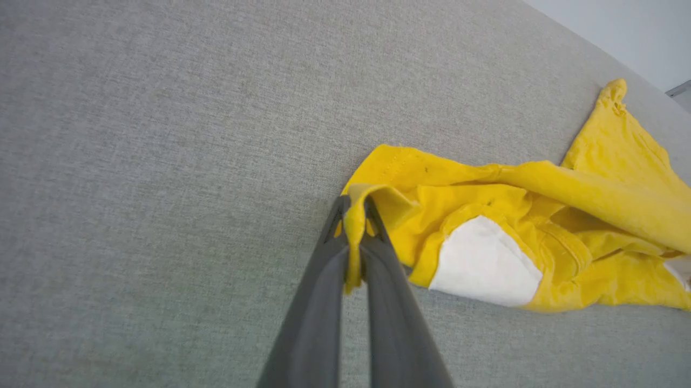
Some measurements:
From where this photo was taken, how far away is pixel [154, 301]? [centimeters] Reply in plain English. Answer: The depth is 11.1 cm.
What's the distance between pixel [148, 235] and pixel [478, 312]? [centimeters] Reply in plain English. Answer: Approximately 18.3 cm.
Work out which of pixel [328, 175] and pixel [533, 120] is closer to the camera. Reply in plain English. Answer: The nearer one is pixel [328, 175].
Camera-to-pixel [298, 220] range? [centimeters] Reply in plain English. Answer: Roughly 13.8 cm from the viewpoint.
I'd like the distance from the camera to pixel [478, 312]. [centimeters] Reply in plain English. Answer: That's 15.8 cm.
